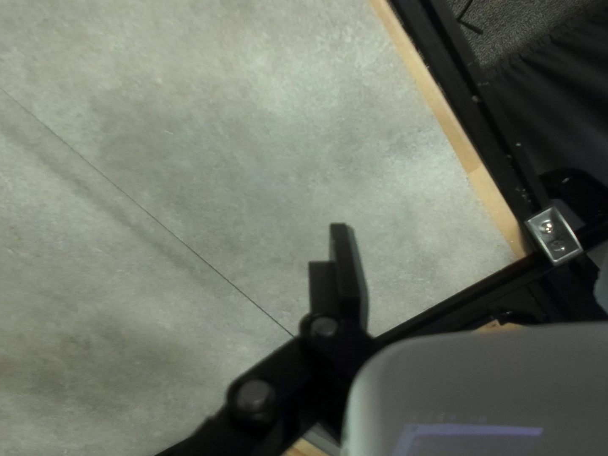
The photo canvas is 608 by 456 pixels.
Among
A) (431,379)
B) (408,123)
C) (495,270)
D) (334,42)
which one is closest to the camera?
(431,379)

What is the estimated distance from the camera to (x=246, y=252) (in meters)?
0.29

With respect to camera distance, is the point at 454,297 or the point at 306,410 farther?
the point at 454,297

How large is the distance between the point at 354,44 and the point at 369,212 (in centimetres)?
9.8

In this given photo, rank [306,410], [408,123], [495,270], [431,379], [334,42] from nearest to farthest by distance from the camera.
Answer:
[431,379]
[306,410]
[334,42]
[408,123]
[495,270]

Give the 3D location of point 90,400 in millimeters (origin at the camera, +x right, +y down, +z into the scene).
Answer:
(-171, 139, 368)

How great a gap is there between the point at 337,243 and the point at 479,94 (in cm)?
15.4

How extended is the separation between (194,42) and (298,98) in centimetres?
5.6

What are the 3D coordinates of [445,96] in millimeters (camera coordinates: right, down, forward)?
(75, -70, 239)

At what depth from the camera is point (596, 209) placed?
0.30 meters

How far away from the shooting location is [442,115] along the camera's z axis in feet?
0.80

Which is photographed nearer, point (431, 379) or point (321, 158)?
point (431, 379)

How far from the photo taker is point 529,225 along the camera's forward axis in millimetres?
279

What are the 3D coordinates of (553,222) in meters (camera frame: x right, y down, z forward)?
(0.154, -0.003, 0.278)

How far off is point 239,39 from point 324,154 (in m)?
0.07

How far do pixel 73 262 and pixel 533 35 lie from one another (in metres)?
1.05

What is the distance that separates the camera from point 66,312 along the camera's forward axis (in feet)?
1.02

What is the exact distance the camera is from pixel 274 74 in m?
0.23

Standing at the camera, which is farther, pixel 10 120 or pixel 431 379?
pixel 10 120

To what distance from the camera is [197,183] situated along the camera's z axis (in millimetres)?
260

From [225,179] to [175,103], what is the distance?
1.91 inches

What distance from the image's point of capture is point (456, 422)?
0.07 metres

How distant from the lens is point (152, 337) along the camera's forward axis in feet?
1.08
